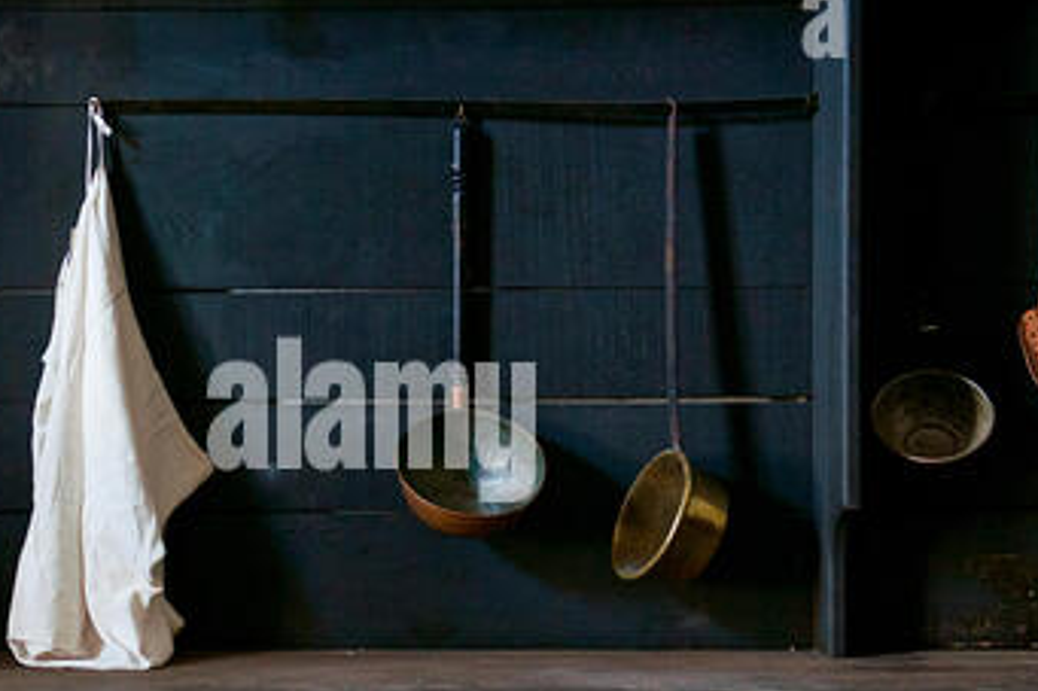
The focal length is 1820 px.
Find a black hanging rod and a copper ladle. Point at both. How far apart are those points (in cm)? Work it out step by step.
Black hanging rod: pixel (470, 108), depth ~ 208.9 cm
Copper ladle: pixel (467, 430), depth ~ 208.4 cm
Difference across the image ~ 37.1 cm
Depth difference = 208.9 - 208.4 = 0.5 cm
Straight-line distance = sqrt(difference across the image**2 + depth difference**2) = sqrt(37.1**2 + 0.5**2) = 37.1 cm
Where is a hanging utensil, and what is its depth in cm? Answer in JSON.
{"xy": [668, 479], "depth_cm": 207.4}
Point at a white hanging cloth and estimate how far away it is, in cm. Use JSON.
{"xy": [98, 464], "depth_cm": 199.8}
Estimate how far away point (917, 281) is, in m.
2.078
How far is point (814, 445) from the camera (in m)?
2.089
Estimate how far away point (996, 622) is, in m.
2.084
